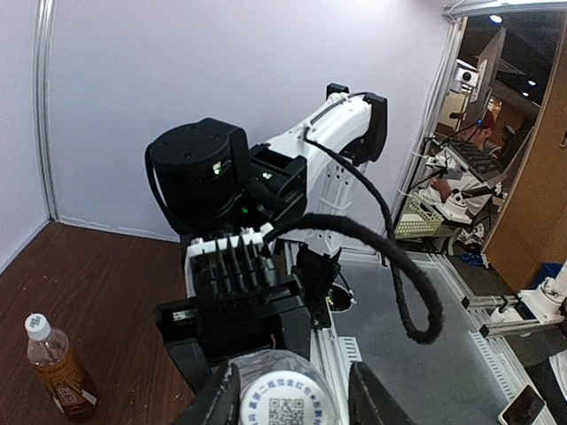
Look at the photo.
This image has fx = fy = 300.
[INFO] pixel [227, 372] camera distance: 82 millimeters
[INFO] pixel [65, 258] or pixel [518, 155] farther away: pixel [518, 155]
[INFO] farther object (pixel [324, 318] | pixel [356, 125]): pixel [324, 318]
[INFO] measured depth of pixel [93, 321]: 463 millimeters
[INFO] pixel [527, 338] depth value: 670 millimeters
